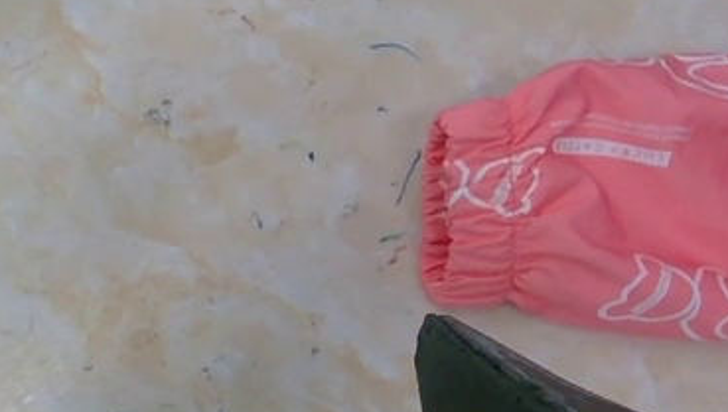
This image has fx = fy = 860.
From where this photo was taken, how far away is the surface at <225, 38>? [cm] 34.4 centimetres
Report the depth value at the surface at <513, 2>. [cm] 37.7 centimetres
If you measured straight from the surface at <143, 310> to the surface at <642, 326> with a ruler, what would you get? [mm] 177 millimetres
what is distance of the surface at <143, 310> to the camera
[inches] 12.1 inches
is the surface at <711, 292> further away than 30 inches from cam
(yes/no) no
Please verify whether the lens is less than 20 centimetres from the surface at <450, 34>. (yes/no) no
